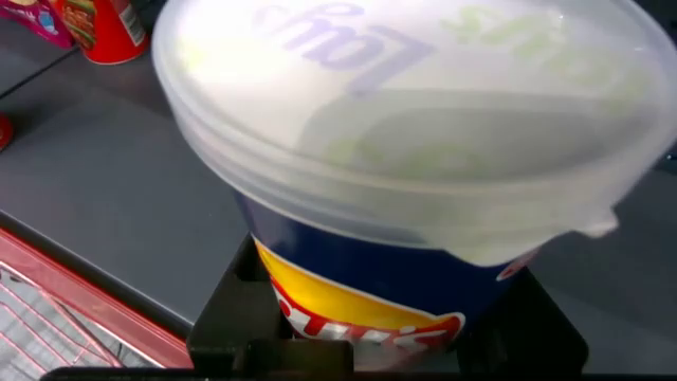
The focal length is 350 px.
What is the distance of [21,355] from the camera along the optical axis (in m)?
0.99

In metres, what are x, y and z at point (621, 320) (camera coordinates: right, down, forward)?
(0.188, 0.085, 0.236)

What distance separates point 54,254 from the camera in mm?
244

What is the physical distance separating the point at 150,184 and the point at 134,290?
0.09 meters

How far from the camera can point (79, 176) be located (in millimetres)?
277

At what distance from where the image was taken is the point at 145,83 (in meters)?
0.34

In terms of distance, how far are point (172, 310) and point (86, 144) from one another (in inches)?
6.93

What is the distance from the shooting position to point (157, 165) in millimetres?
287

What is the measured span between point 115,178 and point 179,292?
0.385ft

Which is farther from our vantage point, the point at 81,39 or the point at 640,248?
the point at 81,39

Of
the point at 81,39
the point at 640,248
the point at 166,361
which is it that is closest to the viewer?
the point at 166,361

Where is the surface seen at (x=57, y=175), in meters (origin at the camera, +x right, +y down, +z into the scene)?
(-0.226, -0.015, 0.276)

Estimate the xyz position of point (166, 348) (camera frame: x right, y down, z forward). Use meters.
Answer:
(-0.110, 0.098, 0.220)

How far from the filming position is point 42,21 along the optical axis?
35.5cm

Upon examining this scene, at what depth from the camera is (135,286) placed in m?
0.23

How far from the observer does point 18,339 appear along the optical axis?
100.4 centimetres

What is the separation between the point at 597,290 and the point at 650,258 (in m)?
0.06

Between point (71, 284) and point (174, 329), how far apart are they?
0.08m

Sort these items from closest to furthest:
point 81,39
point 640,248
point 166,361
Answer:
point 166,361
point 640,248
point 81,39

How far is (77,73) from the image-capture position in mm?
343

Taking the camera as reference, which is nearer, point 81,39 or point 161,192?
point 161,192

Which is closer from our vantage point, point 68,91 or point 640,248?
point 640,248

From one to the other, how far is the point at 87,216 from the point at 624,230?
16.26 inches
